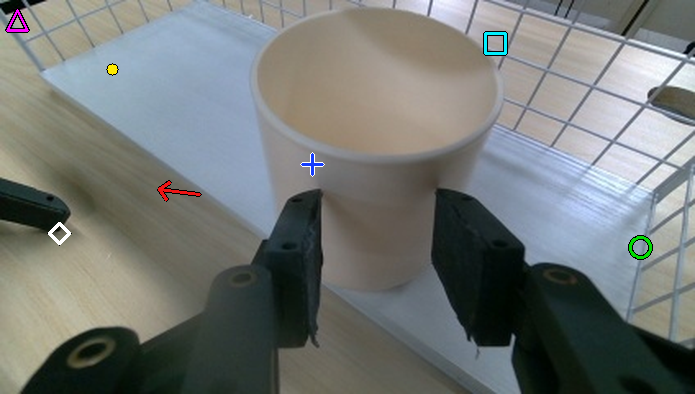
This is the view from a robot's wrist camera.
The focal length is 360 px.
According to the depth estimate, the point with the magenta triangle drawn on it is 13.2 inches from the camera.
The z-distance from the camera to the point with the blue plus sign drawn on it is 3.5 inches.
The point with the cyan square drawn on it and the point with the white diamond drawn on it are 14.4 inches apart.
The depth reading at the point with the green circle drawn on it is 7.2 inches.
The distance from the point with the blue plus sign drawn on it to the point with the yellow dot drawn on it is 10.3 inches.
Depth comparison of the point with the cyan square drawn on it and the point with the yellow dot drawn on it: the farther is the point with the cyan square drawn on it.
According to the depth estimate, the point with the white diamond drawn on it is 7.8 inches from the camera.
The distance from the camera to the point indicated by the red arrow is 8.6 inches.
